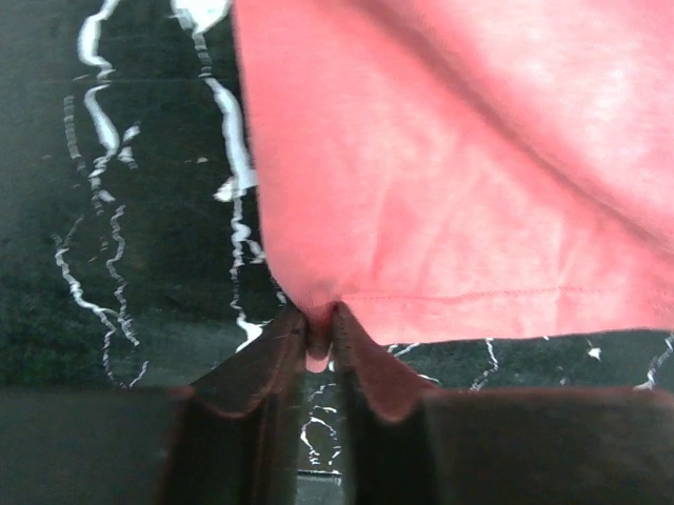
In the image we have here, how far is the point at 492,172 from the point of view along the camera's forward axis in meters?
0.122

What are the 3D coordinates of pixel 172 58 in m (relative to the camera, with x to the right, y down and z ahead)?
(-0.037, -0.044, 0.102)

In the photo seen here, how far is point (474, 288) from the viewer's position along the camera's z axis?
0.145 meters

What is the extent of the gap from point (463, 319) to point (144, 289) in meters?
0.103

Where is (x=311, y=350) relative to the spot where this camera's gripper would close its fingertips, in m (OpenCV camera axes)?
(-0.002, 0.013, 0.002)

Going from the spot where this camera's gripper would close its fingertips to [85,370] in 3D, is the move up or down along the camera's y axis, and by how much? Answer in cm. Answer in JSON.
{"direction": "down", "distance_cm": 2.3}

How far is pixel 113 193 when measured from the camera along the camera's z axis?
0.119 m

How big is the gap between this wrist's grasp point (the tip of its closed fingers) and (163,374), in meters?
0.062

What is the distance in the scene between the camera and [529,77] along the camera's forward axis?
0.098 meters

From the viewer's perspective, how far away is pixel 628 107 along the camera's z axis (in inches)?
4.00

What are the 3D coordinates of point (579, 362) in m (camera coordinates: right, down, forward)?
(0.095, 0.043, 0.179)

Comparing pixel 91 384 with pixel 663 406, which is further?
pixel 91 384

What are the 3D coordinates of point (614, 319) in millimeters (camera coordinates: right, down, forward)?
(95, 23, 157)

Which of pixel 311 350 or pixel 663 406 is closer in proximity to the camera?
pixel 663 406

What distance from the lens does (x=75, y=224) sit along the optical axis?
0.406 feet

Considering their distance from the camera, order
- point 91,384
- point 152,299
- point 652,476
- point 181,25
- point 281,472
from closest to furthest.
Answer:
point 652,476
point 281,472
point 181,25
point 152,299
point 91,384

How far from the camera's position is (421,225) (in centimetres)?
13.0

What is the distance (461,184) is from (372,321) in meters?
0.054

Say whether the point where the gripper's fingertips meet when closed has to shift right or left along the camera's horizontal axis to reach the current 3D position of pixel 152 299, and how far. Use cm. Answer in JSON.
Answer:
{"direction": "left", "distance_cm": 5.1}

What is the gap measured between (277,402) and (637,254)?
0.122m

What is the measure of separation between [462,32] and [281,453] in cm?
8.8

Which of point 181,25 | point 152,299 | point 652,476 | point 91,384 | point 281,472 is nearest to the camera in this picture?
point 652,476

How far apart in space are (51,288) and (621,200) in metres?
0.161

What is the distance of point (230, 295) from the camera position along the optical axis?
0.470ft

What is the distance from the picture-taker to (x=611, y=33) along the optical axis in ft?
0.312

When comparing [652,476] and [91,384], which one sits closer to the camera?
[652,476]

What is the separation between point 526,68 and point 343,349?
7.2 centimetres
